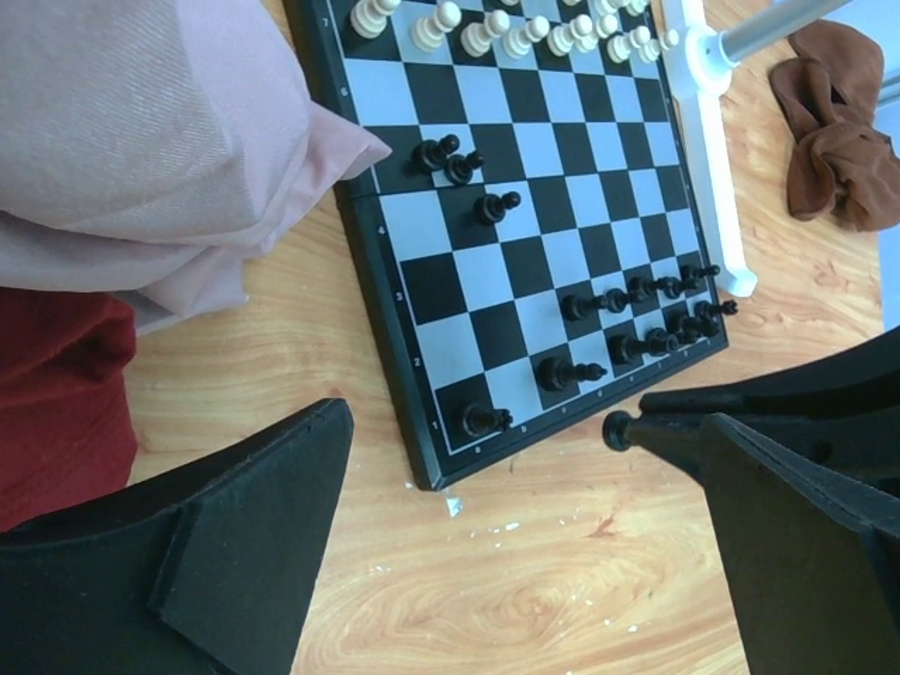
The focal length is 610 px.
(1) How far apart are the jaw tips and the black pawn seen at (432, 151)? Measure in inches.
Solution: About 7.5 inches from the black pawn seen at (432, 151).
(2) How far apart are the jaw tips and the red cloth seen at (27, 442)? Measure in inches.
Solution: About 5.9 inches from the red cloth seen at (27, 442).
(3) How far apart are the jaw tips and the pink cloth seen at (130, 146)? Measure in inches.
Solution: About 3.8 inches from the pink cloth seen at (130, 146).
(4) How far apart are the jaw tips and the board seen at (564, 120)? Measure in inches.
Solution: About 10.7 inches from the board.
